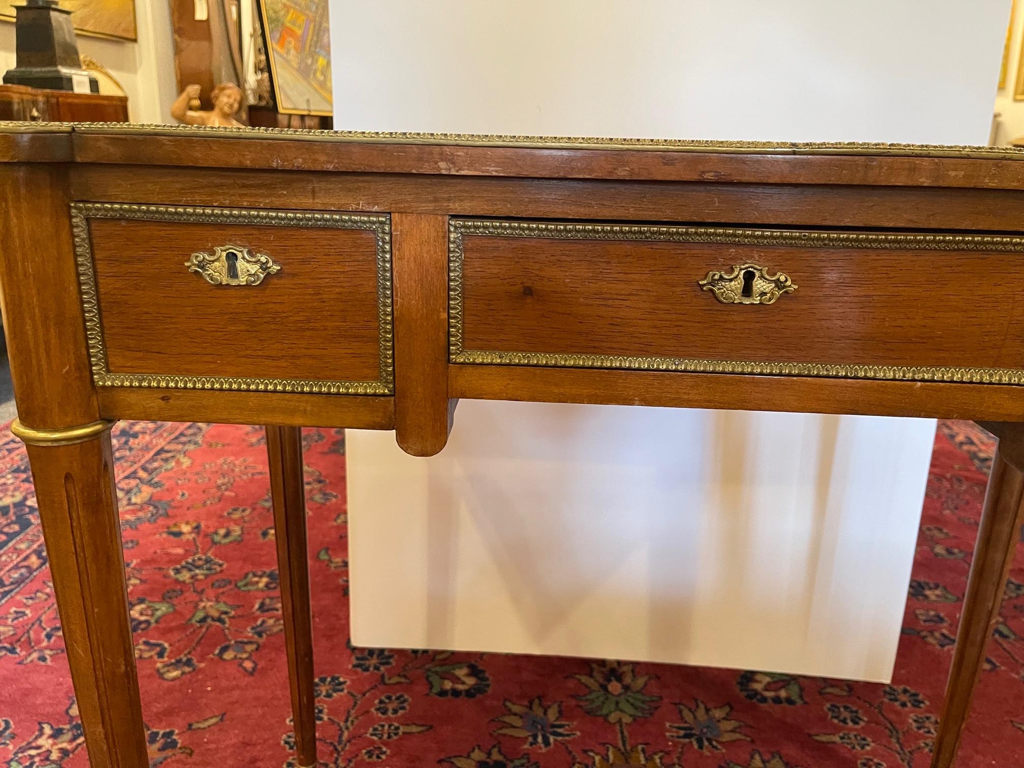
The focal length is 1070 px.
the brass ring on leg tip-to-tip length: 73 millimeters
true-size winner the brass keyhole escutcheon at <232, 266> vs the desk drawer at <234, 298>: the desk drawer
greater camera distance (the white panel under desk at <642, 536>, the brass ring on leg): the white panel under desk
